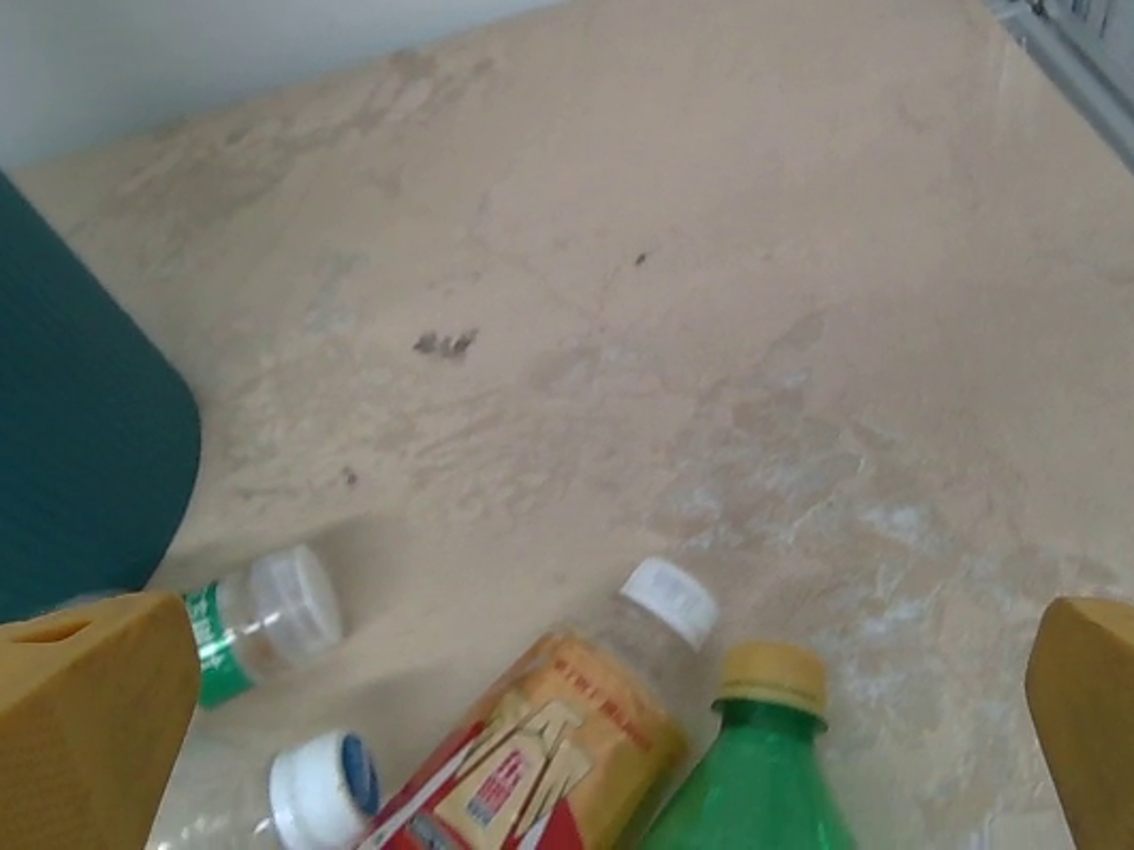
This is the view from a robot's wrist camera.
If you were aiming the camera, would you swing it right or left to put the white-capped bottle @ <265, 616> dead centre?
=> left
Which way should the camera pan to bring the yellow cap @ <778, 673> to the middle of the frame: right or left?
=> right
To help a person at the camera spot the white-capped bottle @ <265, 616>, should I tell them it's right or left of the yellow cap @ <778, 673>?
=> left
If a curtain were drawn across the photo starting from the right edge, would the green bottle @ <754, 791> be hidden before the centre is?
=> yes
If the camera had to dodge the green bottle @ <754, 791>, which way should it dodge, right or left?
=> left
